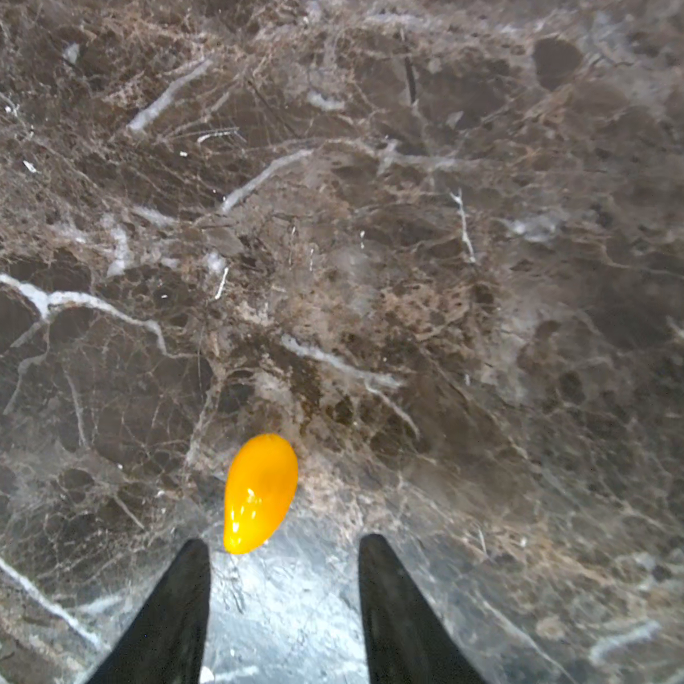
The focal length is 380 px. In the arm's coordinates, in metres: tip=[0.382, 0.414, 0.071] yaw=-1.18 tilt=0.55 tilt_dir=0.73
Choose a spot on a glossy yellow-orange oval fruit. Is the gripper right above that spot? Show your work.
Glossy yellow-orange oval fruit: pixel (260, 488)
Going straight down, the gripper lands at: (310, 487)
Offset right in the image ≈ -0.013 m
Offset up in the image ≈ 0.007 m
Image right, in the arm's axes = (cos(yaw), sin(yaw)) = (cos(-1.18), sin(-1.18)) = (0.381, -0.925)
Image up, in the arm's axes = (-sin(yaw), cos(yaw)) = (0.925, 0.381)
Move = offset right * image right + offset up * image up = -0.013 * (0.381, -0.925) + 0.007 * (0.925, 0.381) = (0.002, 0.015) m
Target = tip + move = (0.382, 0.414) + (0.002, 0.015) = (0.384, 0.429) m
Distance to move = sqrt(0.002^2 + 0.015^2) = 0.015 m
Lined up (within 0.02 m)? 0.015 < 0.02, so yes
